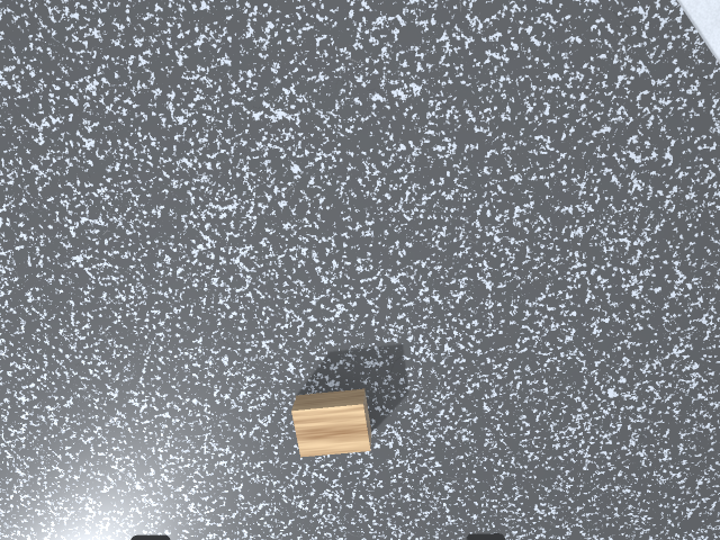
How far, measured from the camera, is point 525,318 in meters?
0.224

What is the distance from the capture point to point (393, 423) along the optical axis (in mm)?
242

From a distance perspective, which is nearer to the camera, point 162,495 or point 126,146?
point 126,146

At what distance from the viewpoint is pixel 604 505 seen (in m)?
0.249

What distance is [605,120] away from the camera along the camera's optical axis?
200 mm

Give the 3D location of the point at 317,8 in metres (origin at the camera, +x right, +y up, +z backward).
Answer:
(-0.015, 0.094, -0.194)

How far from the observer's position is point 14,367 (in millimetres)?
244

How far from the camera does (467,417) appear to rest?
0.786ft

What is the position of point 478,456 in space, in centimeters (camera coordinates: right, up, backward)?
(5.4, -8.4, -24.5)

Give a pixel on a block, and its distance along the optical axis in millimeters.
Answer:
[332,423], 229 millimeters

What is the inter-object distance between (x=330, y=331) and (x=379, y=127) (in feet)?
0.284

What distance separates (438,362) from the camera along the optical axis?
232 millimetres

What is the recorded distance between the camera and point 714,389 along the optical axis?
229 millimetres

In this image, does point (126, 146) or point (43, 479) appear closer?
point (126, 146)

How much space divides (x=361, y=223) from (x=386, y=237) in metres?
0.012

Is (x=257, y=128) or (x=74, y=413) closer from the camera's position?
(x=257, y=128)

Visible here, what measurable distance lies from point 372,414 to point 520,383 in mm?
66

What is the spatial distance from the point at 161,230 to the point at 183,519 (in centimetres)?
14.5
